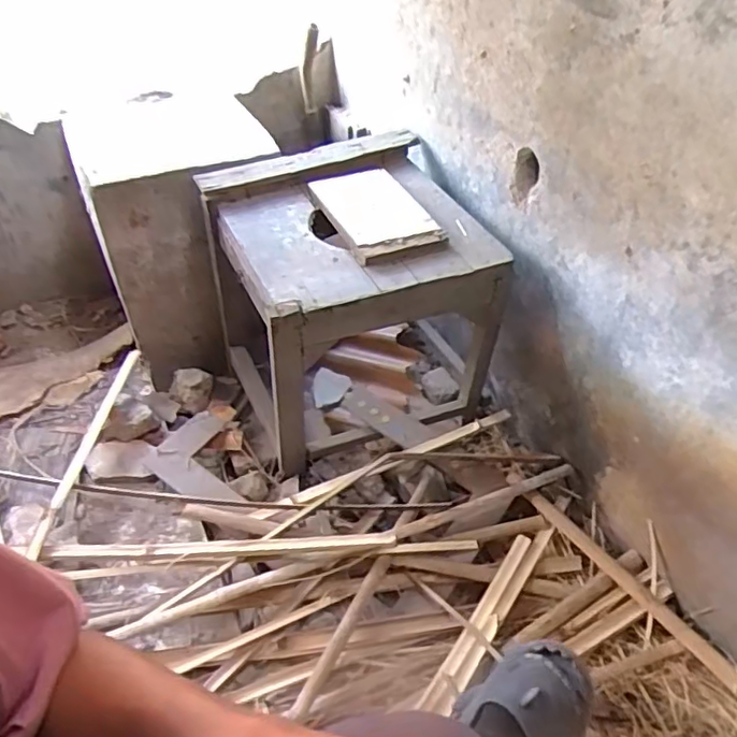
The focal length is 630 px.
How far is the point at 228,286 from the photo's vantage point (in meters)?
1.300

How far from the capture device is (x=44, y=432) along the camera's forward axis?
1297mm

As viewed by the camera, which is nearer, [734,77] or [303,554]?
[734,77]

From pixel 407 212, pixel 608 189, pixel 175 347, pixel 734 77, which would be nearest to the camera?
pixel 734 77

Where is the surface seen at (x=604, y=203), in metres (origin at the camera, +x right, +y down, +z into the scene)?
(0.339, -0.237, 0.912)

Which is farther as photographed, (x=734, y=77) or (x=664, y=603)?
(x=664, y=603)

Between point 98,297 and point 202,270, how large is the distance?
0.413 m

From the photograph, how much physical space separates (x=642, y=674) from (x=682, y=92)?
0.812m

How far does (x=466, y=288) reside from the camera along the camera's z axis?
3.300 ft

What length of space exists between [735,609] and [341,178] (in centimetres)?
95.9

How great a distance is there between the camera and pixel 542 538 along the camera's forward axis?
3.614ft

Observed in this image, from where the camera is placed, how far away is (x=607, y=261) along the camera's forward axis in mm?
949

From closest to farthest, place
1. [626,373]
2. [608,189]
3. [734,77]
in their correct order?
[734,77] → [608,189] → [626,373]

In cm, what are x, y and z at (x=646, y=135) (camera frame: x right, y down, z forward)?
(36.0, -30.2, 82.3)

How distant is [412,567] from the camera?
3.479 ft

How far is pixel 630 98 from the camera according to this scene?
820 millimetres

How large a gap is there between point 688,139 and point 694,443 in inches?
16.24

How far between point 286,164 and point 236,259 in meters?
0.238

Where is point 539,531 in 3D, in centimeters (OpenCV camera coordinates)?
(30.1, 28.6, 111.2)

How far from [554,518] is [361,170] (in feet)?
2.414

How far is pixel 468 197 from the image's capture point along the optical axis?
120.5cm

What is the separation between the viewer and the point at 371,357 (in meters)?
1.464

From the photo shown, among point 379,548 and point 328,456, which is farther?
point 328,456
